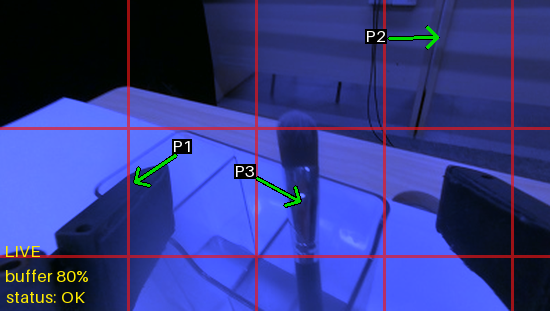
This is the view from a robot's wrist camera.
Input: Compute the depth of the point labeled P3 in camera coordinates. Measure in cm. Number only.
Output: 13.8
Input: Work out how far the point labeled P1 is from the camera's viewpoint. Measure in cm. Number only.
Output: 7.5
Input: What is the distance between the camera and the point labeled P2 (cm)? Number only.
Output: 113.1
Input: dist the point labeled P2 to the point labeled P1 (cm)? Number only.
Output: 132.0
